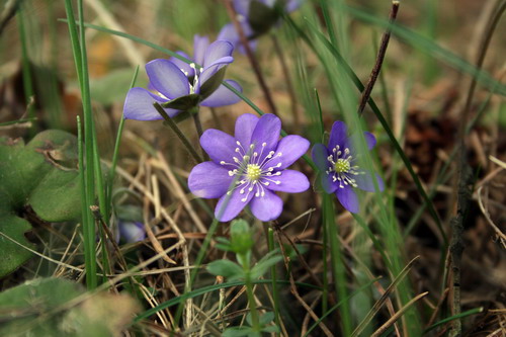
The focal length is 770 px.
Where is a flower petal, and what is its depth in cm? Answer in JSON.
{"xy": [144, 105], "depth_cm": 17.7}
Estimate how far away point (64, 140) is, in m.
0.201
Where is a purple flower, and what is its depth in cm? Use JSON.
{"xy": [249, 168], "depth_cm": 17.6}
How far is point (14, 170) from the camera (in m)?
0.195
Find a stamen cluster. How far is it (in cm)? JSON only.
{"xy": [253, 170], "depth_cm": 17.5}
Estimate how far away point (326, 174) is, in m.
0.173
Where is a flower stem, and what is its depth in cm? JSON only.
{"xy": [251, 295], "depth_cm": 15.8}
